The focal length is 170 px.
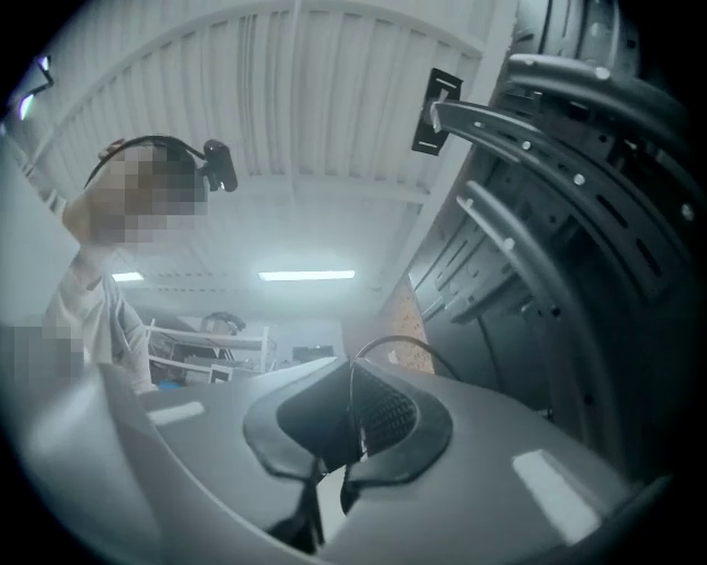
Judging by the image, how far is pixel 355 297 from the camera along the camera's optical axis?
3076mm

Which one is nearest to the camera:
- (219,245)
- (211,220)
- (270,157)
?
(270,157)

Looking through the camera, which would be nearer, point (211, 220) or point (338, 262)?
point (211, 220)

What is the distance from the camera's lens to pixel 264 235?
6.187 ft

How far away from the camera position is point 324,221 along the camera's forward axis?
183.9 centimetres

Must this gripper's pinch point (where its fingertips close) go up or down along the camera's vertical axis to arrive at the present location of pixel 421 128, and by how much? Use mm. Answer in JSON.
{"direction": "up", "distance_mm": 482}

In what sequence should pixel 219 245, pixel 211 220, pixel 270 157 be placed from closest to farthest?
pixel 270 157, pixel 211 220, pixel 219 245

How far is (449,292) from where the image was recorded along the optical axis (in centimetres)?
33.3

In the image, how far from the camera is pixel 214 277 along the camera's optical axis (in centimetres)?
235.7

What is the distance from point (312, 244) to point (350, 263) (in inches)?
25.50

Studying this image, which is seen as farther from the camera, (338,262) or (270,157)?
(338,262)

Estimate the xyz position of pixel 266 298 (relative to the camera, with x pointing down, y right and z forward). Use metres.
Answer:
(0.441, -1.655, 2.932)

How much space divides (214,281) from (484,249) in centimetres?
348.1

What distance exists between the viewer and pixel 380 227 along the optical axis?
6.568ft

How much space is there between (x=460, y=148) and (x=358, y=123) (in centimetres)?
87.8

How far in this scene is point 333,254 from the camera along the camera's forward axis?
7.508 ft

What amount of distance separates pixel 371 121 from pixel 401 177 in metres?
0.608

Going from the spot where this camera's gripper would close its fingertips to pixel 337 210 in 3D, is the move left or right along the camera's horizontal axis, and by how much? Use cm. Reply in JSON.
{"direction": "left", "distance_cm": 17.5}

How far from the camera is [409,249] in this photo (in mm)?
1933

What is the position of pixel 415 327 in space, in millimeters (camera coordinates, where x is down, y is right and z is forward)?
(573, 680, 1730)

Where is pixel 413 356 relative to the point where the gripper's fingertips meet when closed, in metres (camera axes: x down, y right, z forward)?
(0.858, 0.669, 1.582)

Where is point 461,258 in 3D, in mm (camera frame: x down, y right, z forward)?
(-33, 213, 298)

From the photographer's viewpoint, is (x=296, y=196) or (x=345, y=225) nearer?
(x=296, y=196)

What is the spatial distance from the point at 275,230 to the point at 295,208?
1.752 ft

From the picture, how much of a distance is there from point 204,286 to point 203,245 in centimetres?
114.8

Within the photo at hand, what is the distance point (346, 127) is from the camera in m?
1.113

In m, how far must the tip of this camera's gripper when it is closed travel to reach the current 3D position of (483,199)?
0.263
